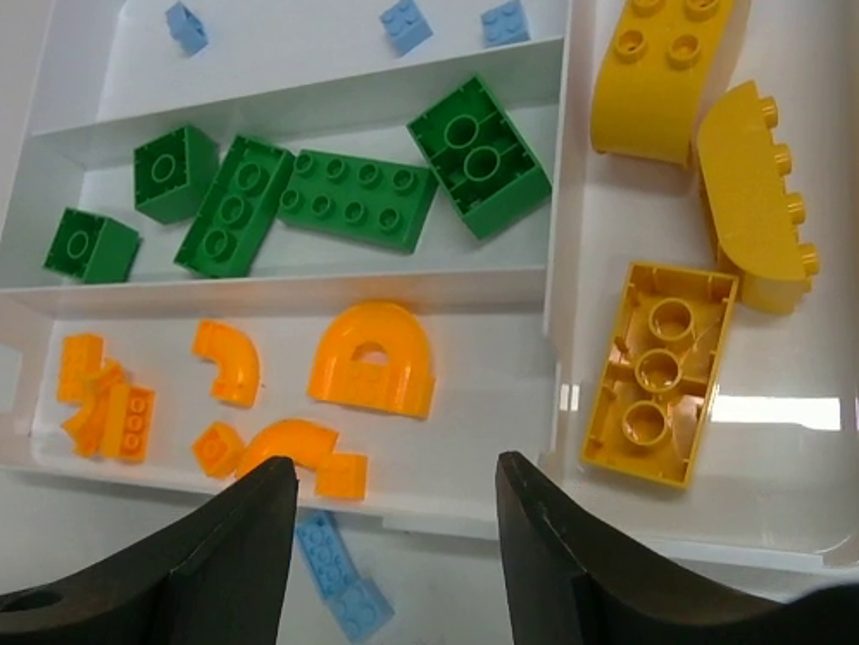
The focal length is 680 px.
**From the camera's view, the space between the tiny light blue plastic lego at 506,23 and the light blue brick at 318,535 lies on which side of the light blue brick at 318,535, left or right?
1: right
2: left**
1: right

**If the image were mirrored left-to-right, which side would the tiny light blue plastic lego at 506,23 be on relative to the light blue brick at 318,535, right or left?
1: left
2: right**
1: left

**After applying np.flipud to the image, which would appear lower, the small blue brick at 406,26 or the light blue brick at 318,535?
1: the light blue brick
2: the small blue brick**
2: the small blue brick

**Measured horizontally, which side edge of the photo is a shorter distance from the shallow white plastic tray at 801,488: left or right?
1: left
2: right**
2: right

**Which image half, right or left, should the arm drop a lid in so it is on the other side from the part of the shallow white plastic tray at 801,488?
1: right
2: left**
2: left

